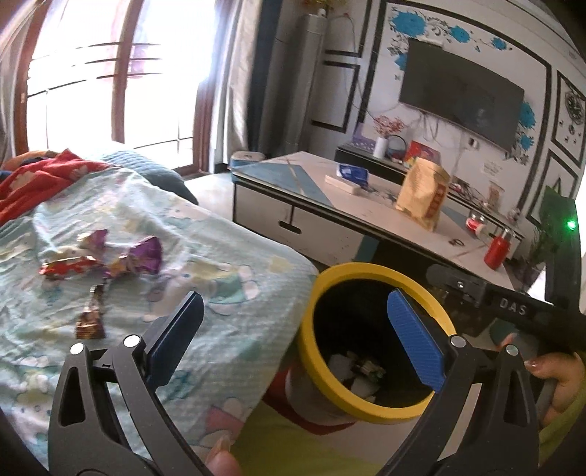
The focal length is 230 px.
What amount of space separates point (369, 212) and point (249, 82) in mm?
1544

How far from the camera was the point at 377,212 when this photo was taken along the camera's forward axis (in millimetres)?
836

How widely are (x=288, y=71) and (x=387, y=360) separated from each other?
242.4 centimetres

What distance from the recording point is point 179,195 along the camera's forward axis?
2.541 feet

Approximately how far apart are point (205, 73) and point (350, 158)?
1523 millimetres

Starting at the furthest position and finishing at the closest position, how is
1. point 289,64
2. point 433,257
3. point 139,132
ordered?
point 289,64, point 139,132, point 433,257

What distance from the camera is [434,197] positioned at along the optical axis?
2.382 feet

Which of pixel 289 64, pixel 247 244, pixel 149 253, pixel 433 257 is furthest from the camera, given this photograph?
pixel 289 64

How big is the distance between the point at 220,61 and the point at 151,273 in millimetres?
2051

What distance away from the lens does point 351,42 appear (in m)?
1.68

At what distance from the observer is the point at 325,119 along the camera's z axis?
2.25 m

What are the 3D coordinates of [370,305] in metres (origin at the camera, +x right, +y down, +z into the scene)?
(0.146, 0.127, 0.398)

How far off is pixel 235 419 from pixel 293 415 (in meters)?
0.34

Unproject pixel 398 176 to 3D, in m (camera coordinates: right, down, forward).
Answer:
(0.902, -0.520, 1.741)

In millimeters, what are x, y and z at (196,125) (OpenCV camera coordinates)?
(-886, -1026, 1746)

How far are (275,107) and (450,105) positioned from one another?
175.2 cm

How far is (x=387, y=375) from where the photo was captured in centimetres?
38.1

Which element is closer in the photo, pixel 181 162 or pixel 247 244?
pixel 247 244

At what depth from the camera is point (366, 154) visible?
6.280ft

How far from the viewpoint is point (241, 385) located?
0.15 meters

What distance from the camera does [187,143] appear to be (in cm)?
180.5

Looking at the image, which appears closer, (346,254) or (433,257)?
(433,257)
